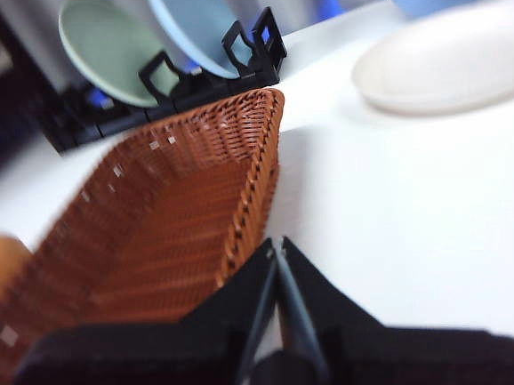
How far off is the basket at (x=172, y=199) from the hand's fingertips? No need to be exact.
=> 30 cm
